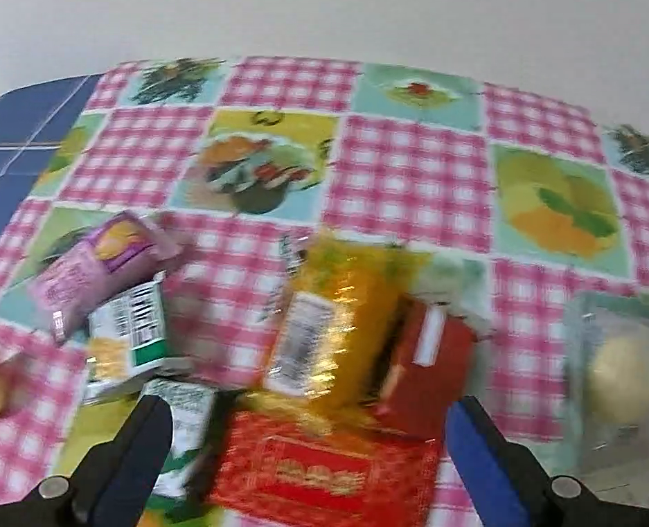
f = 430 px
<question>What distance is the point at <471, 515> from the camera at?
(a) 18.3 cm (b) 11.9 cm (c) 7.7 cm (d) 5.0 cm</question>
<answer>(a) 18.3 cm</answer>
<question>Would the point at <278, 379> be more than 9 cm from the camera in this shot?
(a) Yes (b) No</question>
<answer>(a) Yes</answer>
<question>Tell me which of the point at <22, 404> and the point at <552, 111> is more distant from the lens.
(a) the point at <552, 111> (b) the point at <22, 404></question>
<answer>(a) the point at <552, 111></answer>
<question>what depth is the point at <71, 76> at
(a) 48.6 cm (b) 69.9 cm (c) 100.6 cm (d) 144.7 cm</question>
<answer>(a) 48.6 cm</answer>
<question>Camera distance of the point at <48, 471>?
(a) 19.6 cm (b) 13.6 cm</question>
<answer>(a) 19.6 cm</answer>
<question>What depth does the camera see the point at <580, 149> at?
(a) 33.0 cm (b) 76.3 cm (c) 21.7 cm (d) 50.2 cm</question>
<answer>(a) 33.0 cm</answer>
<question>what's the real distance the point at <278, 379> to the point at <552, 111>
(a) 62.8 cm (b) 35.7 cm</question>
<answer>(b) 35.7 cm</answer>
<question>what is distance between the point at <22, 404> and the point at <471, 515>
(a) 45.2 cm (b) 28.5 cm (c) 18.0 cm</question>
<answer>(b) 28.5 cm</answer>
